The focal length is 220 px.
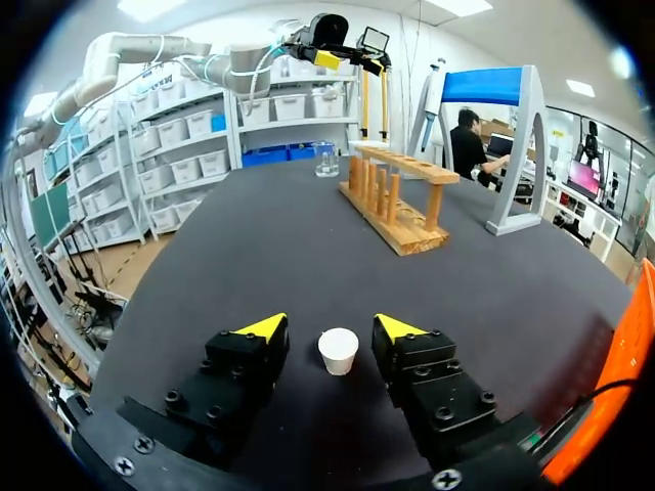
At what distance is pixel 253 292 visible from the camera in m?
0.18

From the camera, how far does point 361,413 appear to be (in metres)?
0.09

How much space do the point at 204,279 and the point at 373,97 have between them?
264.0 centimetres

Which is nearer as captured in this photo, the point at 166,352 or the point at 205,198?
the point at 166,352

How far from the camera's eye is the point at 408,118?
2317 mm

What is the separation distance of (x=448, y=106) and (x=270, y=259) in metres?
3.34

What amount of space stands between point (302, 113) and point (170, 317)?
1.94 metres

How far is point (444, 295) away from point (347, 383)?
11.0 cm

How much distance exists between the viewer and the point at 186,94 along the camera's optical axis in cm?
131.8

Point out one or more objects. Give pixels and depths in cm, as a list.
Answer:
- stopper [338,350]: 10.3 cm

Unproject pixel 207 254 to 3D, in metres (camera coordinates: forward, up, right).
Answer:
(0.237, -0.018, -0.155)

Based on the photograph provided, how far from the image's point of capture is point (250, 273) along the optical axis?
0.670 feet

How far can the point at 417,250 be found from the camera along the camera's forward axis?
8.66 inches

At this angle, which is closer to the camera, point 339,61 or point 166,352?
point 166,352

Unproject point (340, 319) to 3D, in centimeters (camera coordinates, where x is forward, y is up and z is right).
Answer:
(15.3, -5.9, 0.6)

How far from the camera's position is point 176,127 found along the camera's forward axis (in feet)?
4.66

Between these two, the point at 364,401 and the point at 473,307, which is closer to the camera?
the point at 364,401

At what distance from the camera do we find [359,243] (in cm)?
24.3
